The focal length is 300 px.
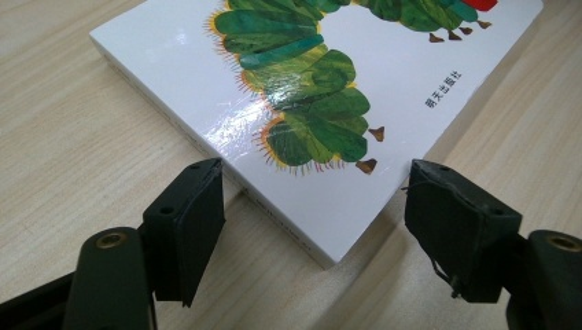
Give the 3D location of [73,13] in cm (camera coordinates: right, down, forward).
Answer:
(-10.6, -7.4, 14.4)

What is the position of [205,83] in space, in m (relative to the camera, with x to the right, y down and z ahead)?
(-0.029, -0.028, 0.101)

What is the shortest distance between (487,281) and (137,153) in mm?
120

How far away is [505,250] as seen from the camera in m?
0.07

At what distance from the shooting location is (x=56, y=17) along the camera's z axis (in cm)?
14.3

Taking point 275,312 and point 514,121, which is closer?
point 275,312

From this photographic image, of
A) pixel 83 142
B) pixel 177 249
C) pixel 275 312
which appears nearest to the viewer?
pixel 177 249

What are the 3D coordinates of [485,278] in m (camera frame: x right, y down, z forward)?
(0.045, 0.026, 0.069)

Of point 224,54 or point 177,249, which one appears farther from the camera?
point 224,54

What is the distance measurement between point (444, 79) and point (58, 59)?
0.17 m

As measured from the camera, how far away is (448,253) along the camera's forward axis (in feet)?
0.25

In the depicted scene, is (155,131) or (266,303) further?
(155,131)

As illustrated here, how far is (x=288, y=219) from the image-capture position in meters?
0.09

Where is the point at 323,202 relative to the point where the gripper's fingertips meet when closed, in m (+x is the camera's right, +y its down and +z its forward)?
(0.000, 0.004, -0.024)

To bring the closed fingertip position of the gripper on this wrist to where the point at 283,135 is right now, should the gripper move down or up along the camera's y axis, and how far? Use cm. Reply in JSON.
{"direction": "up", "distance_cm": 1.7}

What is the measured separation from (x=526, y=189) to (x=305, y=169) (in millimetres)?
96

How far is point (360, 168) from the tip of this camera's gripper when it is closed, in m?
0.02

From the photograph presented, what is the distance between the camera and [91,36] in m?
0.11

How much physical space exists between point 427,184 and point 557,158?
8.7cm

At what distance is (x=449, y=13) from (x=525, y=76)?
0.05m

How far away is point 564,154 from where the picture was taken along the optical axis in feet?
0.42

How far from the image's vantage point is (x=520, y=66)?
149mm

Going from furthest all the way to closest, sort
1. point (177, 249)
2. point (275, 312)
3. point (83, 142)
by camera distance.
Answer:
point (83, 142) → point (275, 312) → point (177, 249)

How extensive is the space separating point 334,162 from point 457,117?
0.07 m

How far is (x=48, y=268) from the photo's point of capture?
0.10 m

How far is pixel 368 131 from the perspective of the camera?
10.2cm

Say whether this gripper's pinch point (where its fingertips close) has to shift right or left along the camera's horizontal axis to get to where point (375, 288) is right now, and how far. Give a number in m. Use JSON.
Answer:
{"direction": "right", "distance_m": 0.019}
